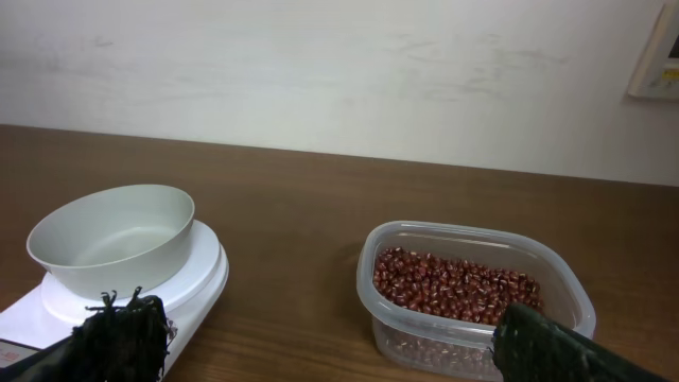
Operator: Image question: is the scale at (38, 319) up or down from the bowl at (109, 243)?
Robot: down
Operator: Determine whether the bowl at (109, 243) must move left or right to become horizontally centred in the image.
Robot: right
Operator: Does forward motion of 20 centimetres put the gripper's fingertips on the near side of the point level with the scale at (38, 319)?
Robot: no
Operator: Need to move the gripper away from the scale at (38, 319) — which way sideways should it go?
Robot: right
